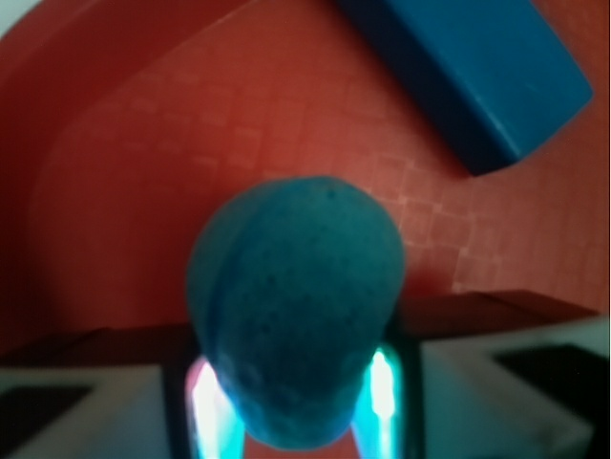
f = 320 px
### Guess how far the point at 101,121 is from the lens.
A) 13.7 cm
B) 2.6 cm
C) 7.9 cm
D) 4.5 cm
C) 7.9 cm

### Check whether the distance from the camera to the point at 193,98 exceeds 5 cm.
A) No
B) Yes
B) Yes

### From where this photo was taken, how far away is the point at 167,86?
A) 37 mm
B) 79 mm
B) 79 mm

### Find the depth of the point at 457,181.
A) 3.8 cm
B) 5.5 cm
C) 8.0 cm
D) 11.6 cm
C) 8.0 cm

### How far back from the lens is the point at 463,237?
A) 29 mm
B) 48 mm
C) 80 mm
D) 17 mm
C) 80 mm

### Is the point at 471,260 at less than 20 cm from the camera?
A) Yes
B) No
A) Yes

